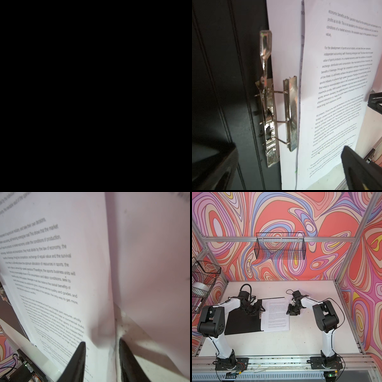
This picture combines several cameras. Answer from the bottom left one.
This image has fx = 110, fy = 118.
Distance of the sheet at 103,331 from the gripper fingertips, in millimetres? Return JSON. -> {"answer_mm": 13}
